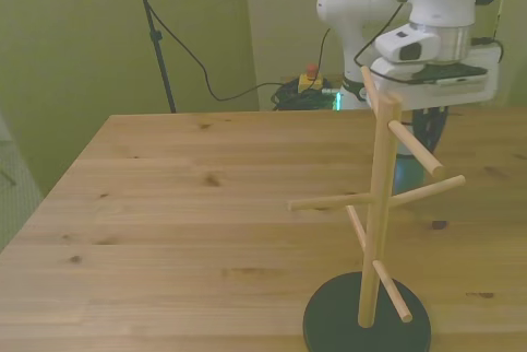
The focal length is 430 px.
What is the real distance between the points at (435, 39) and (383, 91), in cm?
9.7
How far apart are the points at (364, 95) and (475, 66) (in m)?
0.163
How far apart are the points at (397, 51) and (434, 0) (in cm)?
7.8
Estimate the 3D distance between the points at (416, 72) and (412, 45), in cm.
5.2
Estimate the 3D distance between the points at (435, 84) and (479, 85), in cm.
7.2
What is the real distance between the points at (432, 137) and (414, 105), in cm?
7.3
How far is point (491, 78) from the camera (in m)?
0.641
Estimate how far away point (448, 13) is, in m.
0.558
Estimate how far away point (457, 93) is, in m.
0.640
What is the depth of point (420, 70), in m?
0.609
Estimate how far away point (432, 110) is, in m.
0.655
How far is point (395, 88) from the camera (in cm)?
61.4
